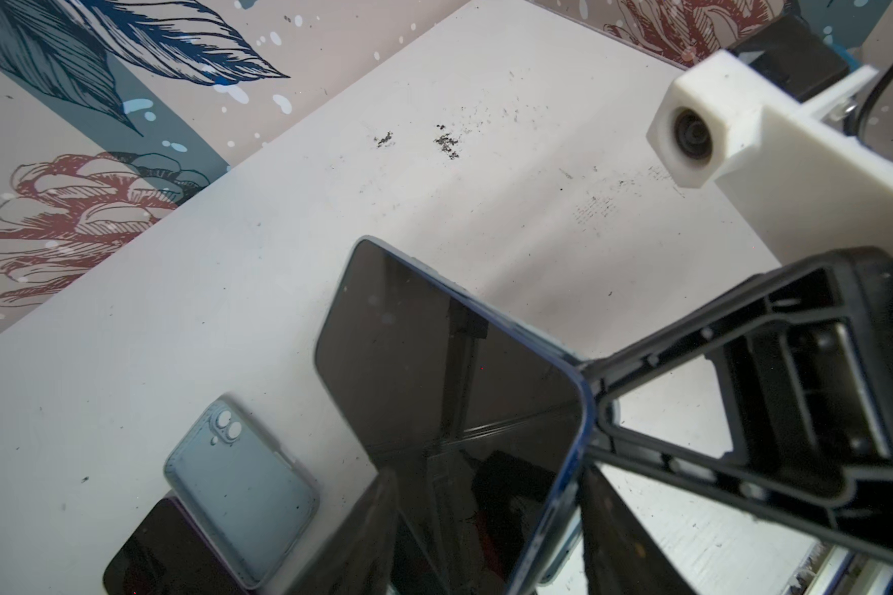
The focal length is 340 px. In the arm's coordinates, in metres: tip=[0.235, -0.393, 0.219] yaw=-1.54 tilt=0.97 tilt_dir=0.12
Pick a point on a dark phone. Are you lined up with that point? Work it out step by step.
Dark phone: pixel (164, 564)
Going straight down, the gripper lands at: (517, 486)
Error right in the picture ≈ -0.293 m
Error up in the picture ≈ -0.050 m
Picture right, in the arm's axes = (cos(yaw), sin(yaw)) = (cos(-1.54), sin(-1.54)) = (0.031, -1.000)
Picture up, in the arm's axes = (-sin(yaw), cos(yaw)) = (1.000, 0.031)
Move = error right * picture right + error up * picture up = -0.293 * (0.031, -1.000) + (-0.050) * (1.000, 0.031) = (-0.059, 0.291) m
Goal = tip + move = (0.235, -0.393) + (-0.059, 0.291) = (0.176, -0.102) m
Distance to move = sqrt((-0.059)^2 + 0.291^2) = 0.297 m
Lined up (within 0.02 m)? 0.297 >= 0.02, so no
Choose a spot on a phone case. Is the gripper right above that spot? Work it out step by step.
Phone case: pixel (238, 486)
Going straight down, the gripper lands at: (517, 486)
Error right in the picture ≈ -0.249 m
Error up in the picture ≈ 0.003 m
Picture right, in the arm's axes = (cos(yaw), sin(yaw)) = (cos(-1.54), sin(-1.54)) = (0.031, -1.000)
Picture up, in the arm's axes = (-sin(yaw), cos(yaw)) = (1.000, 0.031)
Move = error right * picture right + error up * picture up = -0.249 * (0.031, -1.000) + 0.003 * (1.000, 0.031) = (-0.005, 0.249) m
Goal = tip + move = (0.235, -0.393) + (-0.005, 0.249) = (0.230, -0.144) m
Distance to move = sqrt((-0.005)^2 + 0.249^2) = 0.249 m
Lined up (within 0.02 m)? 0.249 >= 0.02, so no
